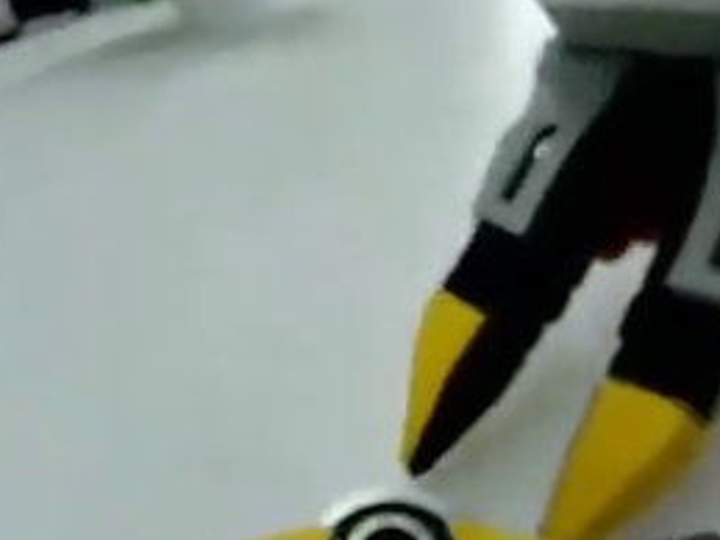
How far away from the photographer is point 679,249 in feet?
0.378

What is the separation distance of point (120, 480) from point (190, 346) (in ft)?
0.208

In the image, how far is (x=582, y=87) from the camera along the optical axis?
0.150m

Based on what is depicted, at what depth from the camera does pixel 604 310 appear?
22.0 centimetres

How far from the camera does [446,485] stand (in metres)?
0.158

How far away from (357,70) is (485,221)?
418mm

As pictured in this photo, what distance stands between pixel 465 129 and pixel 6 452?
0.334m

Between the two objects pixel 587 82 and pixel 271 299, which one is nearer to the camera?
pixel 587 82

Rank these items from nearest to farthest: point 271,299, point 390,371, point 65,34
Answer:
1. point 390,371
2. point 271,299
3. point 65,34

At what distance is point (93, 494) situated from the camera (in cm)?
15.6

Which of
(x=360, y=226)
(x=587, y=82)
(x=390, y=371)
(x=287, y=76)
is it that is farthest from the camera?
(x=287, y=76)

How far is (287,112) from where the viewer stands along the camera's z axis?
0.435 m

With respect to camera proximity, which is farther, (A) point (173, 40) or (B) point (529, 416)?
(A) point (173, 40)

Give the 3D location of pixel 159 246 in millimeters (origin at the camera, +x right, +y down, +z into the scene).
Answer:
(-97, -11, 276)

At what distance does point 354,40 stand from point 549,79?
0.544 metres

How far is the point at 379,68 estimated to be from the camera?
54.3 centimetres

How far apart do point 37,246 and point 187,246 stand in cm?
8.9

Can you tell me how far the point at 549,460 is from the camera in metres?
0.163

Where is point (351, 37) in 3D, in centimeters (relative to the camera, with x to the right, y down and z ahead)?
(-1.1, -28.2, 68.0)

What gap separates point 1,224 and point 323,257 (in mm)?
206

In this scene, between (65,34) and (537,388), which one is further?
(65,34)

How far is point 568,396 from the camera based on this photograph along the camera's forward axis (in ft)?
0.603

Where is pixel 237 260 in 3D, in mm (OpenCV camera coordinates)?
(-55, -4, 262)
